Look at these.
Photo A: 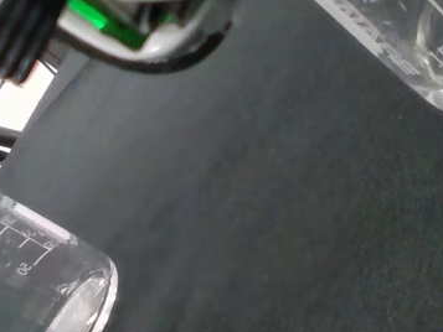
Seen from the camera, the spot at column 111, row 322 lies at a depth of 24 cm.
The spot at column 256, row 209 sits 20 cm from the camera.
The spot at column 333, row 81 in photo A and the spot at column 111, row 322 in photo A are 10 cm apart.
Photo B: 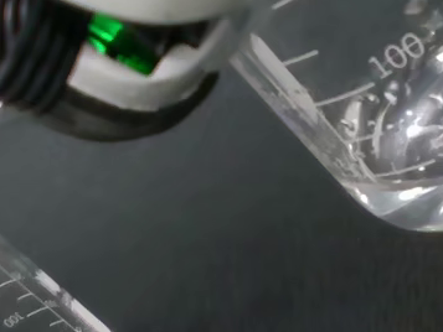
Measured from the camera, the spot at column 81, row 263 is 39 cm away.
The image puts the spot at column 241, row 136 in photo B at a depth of 39 cm.
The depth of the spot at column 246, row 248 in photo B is 31 cm.
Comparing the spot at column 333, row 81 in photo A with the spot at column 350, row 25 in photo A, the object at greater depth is the spot at column 333, row 81 in photo A.
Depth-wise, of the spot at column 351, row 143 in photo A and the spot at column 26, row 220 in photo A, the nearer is the spot at column 351, row 143 in photo A.
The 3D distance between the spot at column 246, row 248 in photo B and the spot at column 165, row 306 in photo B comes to 4 cm.
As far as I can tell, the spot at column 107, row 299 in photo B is 35 cm from the camera.
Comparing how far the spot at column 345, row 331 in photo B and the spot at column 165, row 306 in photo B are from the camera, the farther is the spot at column 165, row 306 in photo B.
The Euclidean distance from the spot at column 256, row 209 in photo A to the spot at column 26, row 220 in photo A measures 9 cm.
